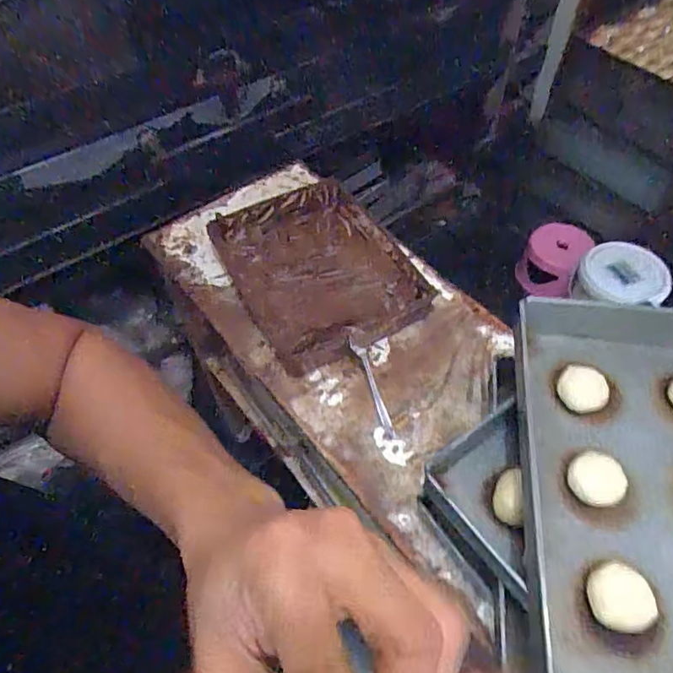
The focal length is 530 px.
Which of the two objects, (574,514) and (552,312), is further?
(552,312)

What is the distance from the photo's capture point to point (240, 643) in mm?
196

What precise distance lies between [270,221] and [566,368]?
2.066 feet

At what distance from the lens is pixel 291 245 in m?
1.035

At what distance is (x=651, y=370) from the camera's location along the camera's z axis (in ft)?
2.269

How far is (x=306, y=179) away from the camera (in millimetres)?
1121

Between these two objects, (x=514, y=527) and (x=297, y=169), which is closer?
(x=514, y=527)

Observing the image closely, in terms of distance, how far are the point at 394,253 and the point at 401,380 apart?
240 mm

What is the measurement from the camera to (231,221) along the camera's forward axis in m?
0.981

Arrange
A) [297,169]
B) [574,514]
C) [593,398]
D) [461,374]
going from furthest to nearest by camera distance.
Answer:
[297,169]
[461,374]
[593,398]
[574,514]

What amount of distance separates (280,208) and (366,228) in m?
0.171

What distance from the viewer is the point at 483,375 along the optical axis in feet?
2.737

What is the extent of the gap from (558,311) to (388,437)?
0.997 ft

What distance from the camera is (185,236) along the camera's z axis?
108.4cm

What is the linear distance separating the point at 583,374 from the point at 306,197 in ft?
2.060

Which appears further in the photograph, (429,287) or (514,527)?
(429,287)

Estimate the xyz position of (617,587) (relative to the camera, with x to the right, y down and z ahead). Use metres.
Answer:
(0.256, 0.228, 0.483)

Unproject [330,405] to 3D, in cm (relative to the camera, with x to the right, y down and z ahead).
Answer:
(-0.9, 10.8, 83.0)

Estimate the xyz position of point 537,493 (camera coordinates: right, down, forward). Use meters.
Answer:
(0.216, 0.169, 0.573)

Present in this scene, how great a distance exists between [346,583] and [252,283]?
82.4 centimetres

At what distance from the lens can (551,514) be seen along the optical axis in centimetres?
55.7

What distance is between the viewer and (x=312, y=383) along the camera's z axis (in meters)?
0.851

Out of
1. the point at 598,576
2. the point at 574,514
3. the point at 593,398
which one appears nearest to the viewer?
the point at 598,576
